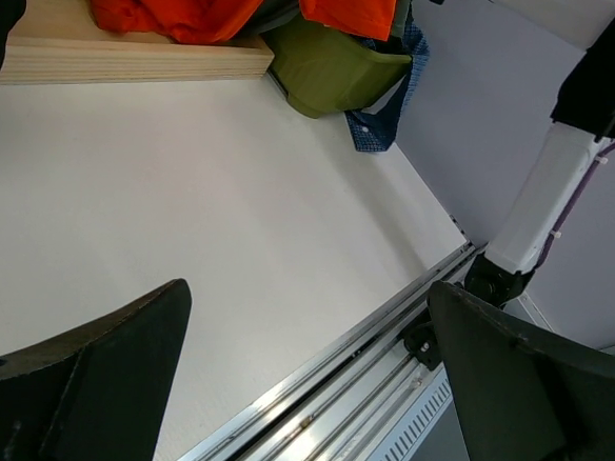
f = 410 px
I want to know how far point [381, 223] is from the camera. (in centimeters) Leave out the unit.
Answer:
70.1
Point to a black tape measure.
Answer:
black tape measure not found
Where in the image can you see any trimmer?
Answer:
not in frame
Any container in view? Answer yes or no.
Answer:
yes
